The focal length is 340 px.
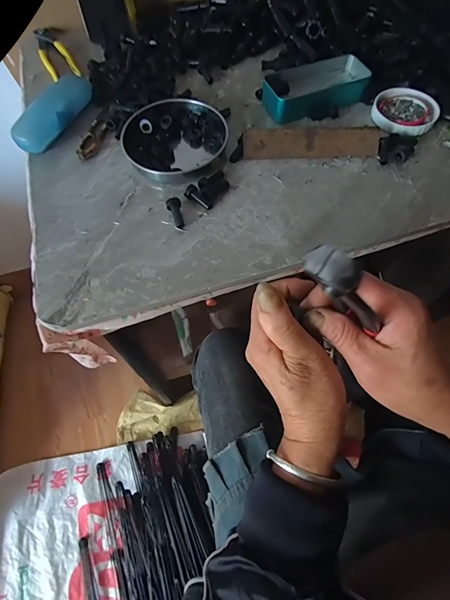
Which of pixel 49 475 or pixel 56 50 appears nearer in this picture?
pixel 56 50

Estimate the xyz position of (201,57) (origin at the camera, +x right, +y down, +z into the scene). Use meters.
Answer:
(-0.040, -0.407, 0.572)

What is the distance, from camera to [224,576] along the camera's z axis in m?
0.231

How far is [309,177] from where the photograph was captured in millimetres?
452

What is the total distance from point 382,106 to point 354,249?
263 millimetres

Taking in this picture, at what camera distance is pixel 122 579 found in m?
0.881

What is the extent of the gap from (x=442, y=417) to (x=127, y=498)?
0.953m

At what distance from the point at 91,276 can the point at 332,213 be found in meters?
0.300

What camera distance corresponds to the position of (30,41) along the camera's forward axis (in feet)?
2.075

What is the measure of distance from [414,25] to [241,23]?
281 mm

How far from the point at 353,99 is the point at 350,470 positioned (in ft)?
1.738

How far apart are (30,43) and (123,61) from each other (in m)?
0.217

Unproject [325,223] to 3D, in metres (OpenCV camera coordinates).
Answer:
(0.124, -0.094, 0.418)

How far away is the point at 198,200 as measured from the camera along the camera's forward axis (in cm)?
42.7

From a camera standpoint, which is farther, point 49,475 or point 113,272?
point 49,475

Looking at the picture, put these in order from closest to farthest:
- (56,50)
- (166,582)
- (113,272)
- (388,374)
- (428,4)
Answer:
(388,374) → (113,272) → (428,4) → (56,50) → (166,582)

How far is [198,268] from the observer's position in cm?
38.9

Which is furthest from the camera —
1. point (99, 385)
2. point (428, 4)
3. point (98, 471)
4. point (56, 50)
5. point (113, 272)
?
point (99, 385)

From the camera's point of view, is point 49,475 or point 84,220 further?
point 49,475

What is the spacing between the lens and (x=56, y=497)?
98.1 cm

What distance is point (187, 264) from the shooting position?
394mm

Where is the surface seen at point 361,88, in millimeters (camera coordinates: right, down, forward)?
(204, -315, 508)

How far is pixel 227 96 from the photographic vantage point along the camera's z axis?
536 millimetres
